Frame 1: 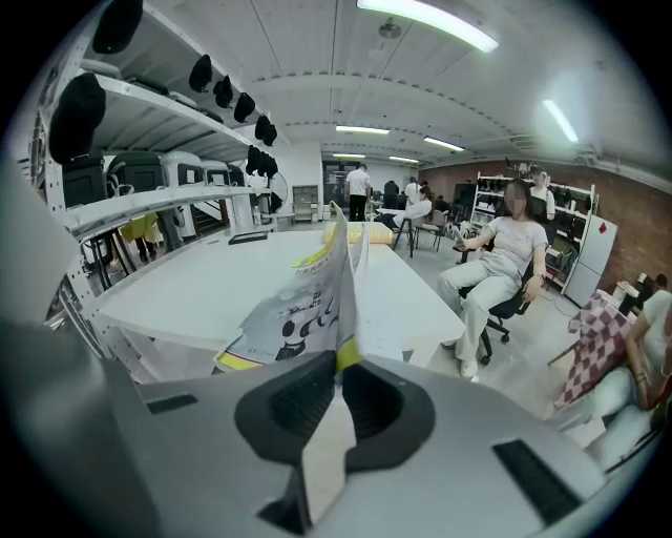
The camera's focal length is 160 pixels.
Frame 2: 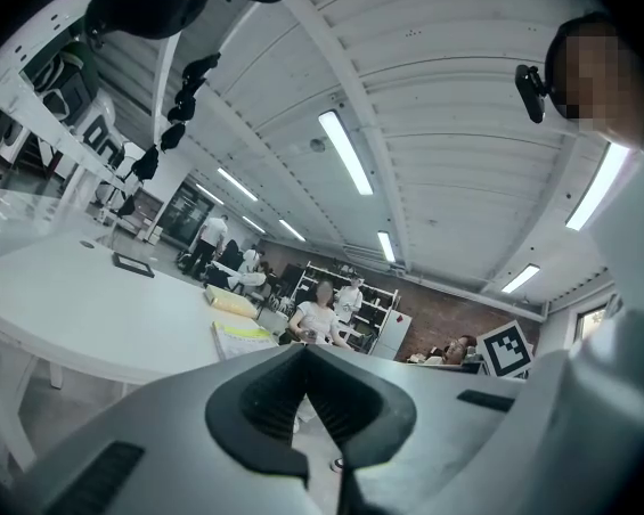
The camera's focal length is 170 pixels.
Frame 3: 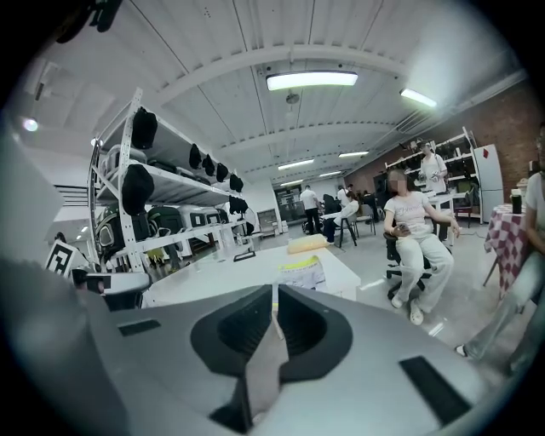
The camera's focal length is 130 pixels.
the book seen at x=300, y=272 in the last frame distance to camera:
44.3 centimeters
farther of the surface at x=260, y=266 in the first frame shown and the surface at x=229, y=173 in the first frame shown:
The surface at x=229, y=173 in the first frame shown
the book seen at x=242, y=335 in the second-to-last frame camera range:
46.1 centimeters
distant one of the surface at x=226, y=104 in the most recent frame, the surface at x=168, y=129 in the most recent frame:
The surface at x=226, y=104 in the most recent frame
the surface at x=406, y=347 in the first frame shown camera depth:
18.1 centimeters
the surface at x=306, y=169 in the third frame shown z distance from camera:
458.2 centimeters
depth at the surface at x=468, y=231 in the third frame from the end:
313.7 centimeters
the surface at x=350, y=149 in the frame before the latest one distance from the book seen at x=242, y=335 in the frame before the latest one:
193.6 centimeters
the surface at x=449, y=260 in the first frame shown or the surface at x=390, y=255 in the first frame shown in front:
The surface at x=390, y=255 in the first frame shown
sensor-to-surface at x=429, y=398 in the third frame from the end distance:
5.0 centimeters
